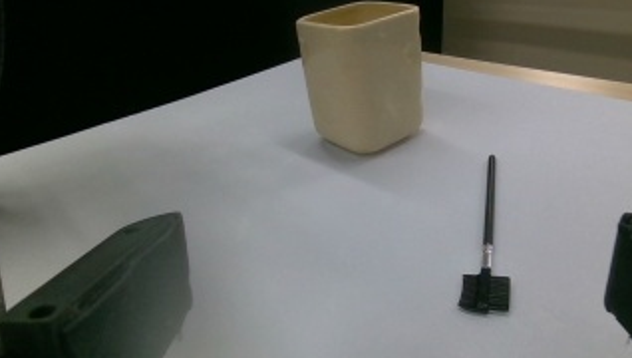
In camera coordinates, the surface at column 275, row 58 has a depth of 1065 millimetres.
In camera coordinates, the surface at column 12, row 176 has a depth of 477 millimetres.
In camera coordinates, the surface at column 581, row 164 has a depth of 306 millimetres.
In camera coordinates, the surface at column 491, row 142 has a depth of 358 millimetres.
